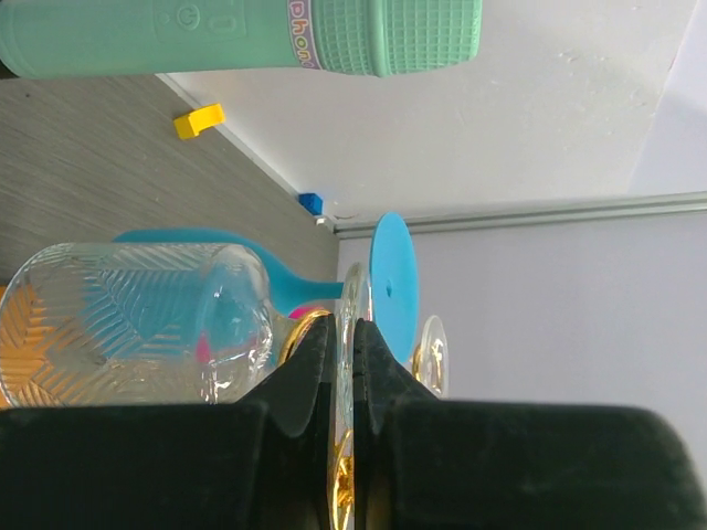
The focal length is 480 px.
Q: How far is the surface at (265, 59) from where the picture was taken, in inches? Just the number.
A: 7.5
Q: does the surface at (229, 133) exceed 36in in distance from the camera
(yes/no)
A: no
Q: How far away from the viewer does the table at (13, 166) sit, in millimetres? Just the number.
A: 404
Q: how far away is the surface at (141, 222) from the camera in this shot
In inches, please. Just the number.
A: 21.2
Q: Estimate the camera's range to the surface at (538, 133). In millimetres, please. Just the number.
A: 702
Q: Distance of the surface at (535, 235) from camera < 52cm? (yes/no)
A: no
